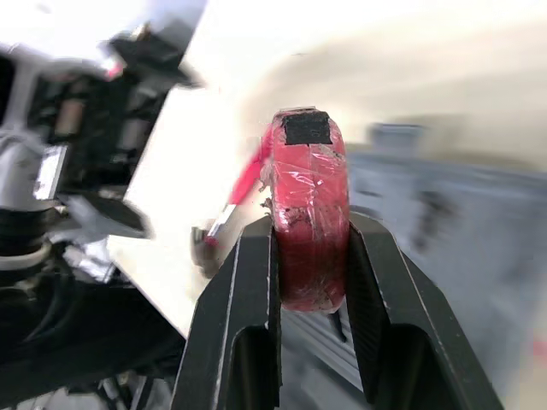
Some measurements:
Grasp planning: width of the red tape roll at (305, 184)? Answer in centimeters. 1.8 centimeters
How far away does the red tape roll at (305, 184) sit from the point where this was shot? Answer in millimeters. 79 millimeters
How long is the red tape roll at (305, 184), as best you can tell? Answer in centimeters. 5.4 centimeters
